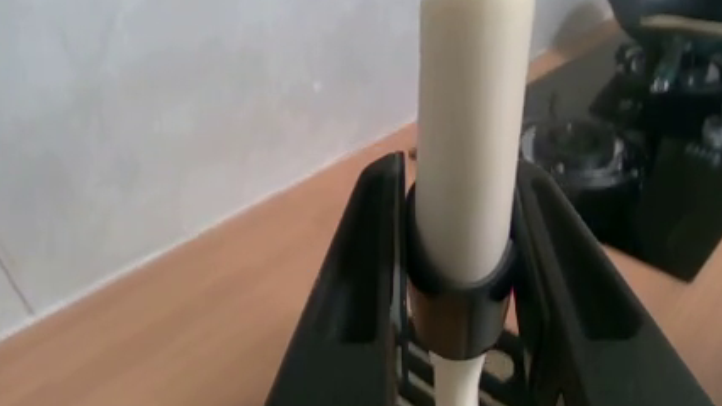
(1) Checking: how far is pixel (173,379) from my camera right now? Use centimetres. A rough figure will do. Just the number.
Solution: 52
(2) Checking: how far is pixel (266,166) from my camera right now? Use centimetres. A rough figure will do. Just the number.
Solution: 78
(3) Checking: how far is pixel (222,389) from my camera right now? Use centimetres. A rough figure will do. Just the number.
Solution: 51
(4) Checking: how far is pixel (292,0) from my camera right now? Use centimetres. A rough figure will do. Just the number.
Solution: 69
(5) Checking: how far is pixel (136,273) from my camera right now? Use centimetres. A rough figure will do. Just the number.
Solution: 66
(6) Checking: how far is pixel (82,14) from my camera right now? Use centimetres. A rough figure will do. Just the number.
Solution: 53
